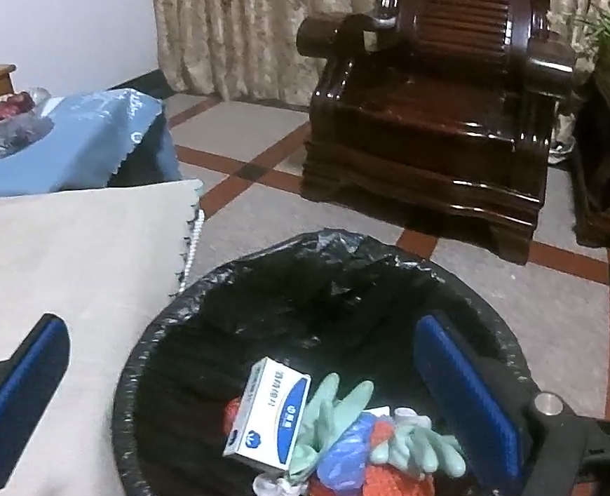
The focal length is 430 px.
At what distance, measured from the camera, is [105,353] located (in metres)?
0.383

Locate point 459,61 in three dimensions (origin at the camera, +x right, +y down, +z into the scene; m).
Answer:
(0.624, -0.694, 1.488)

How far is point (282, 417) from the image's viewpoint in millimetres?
387

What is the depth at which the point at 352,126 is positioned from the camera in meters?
1.285

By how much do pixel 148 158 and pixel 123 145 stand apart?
17.3 centimetres

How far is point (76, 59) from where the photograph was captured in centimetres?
197.2

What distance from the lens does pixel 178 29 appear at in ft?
7.653

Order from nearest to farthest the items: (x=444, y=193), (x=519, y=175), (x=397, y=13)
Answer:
1. (x=519, y=175)
2. (x=444, y=193)
3. (x=397, y=13)

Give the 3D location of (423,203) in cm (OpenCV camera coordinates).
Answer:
(35.9, -12.5, 126.8)

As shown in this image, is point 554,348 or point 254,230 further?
point 254,230

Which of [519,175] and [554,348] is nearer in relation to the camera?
[554,348]

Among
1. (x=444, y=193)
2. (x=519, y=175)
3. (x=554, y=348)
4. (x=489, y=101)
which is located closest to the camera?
(x=554, y=348)

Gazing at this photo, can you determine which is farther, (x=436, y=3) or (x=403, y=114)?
(x=436, y=3)

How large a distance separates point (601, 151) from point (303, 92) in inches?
61.72

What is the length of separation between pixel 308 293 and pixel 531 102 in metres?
0.952

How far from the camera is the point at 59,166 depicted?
0.710 m

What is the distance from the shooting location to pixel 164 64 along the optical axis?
2520 mm

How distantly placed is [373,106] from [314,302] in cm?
96.2

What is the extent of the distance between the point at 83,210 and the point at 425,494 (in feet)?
1.895

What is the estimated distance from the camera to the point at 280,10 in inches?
79.07

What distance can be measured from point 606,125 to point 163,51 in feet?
8.236

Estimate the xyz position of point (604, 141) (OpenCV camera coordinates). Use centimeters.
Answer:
(102.0, -30.7, 116.0)

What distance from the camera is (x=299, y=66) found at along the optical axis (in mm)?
2160
